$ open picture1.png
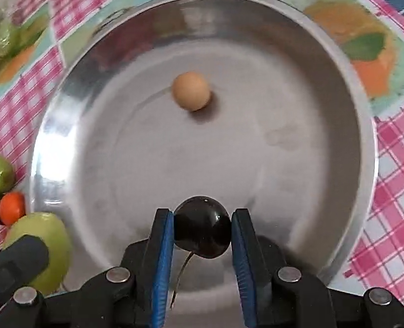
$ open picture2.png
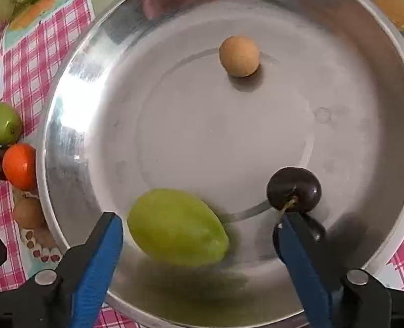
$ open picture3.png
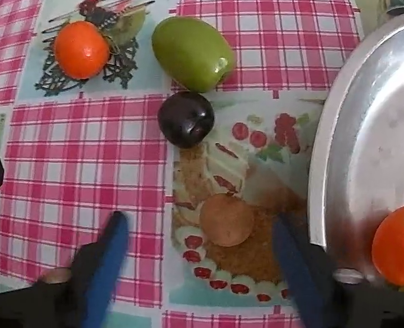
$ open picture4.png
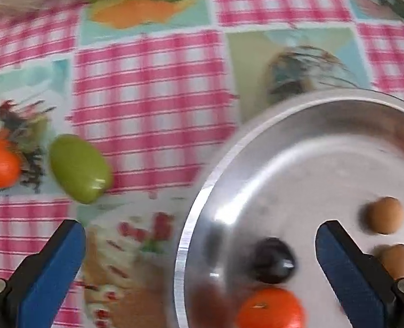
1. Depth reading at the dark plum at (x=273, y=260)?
6.8 in
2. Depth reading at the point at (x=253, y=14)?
9.2 in
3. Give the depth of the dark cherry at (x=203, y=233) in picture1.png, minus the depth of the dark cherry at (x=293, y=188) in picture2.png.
-0.9 in
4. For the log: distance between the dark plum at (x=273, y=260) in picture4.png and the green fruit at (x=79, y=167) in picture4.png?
5.2 in
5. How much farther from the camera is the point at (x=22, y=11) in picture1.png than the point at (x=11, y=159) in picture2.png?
6.6 in
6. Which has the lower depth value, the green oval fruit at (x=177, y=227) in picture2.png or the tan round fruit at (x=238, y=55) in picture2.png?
the green oval fruit
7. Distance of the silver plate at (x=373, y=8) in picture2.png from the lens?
5.4 in
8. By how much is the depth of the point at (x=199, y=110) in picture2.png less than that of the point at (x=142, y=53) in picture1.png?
1.3 in
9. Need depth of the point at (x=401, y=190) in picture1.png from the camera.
5.8 in
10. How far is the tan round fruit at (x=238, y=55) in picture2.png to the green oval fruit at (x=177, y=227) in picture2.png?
4.1 in
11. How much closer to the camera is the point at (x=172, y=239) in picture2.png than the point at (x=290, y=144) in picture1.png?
1.4 in
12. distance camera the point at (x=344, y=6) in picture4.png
9.1 in
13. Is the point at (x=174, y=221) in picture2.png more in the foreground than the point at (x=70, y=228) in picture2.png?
yes
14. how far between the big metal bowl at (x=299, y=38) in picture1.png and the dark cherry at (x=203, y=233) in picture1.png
4.9 in
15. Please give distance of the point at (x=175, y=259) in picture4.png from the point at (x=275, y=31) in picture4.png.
7.5 in
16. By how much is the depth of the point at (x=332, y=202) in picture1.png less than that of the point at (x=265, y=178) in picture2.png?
0.9 in
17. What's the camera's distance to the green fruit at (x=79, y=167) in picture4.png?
7.1 in
